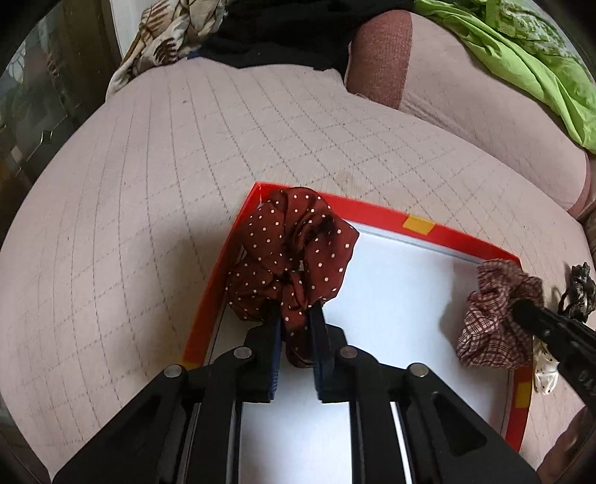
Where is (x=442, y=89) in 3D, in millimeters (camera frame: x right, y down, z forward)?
(257, -281, 268)

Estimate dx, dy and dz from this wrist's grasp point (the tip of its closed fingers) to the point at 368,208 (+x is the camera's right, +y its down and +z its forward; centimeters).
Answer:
(5.1, -6.3, 2.3)

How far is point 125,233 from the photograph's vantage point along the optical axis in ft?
0.521

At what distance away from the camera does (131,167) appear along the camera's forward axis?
0.649 ft

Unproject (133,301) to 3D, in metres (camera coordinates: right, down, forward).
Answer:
(-0.120, 0.038, 0.133)

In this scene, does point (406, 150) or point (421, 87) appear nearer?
point (406, 150)

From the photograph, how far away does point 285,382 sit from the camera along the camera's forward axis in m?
0.115

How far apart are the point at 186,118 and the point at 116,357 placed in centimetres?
28.2

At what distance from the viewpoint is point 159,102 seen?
0.265 meters

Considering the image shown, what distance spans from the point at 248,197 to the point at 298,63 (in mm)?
367

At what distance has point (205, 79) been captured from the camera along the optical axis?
290 mm

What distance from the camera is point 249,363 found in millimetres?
70

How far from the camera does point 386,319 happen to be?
13.7cm

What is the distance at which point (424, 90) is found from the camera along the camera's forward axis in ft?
0.932

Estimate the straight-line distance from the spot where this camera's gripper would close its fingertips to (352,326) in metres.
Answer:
0.037

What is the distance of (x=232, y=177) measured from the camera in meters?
0.193

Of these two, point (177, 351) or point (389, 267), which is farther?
point (389, 267)

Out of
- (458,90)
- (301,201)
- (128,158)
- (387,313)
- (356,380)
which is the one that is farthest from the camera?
(458,90)

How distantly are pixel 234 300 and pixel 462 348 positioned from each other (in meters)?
0.157

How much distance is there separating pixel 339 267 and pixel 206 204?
12.9 centimetres

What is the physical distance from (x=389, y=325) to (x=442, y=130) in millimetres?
362

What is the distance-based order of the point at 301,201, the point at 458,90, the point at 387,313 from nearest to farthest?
the point at 301,201 → the point at 387,313 → the point at 458,90

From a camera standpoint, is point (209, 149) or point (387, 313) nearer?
point (387, 313)

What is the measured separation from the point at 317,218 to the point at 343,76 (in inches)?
16.70

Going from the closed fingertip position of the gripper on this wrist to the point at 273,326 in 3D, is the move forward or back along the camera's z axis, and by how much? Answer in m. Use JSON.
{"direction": "back", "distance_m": 0.039}

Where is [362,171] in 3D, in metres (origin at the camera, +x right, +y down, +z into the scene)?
(0.066, -0.077, 0.214)

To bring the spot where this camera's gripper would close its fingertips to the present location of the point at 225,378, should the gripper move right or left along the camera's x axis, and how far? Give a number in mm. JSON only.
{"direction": "left", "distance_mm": 22}
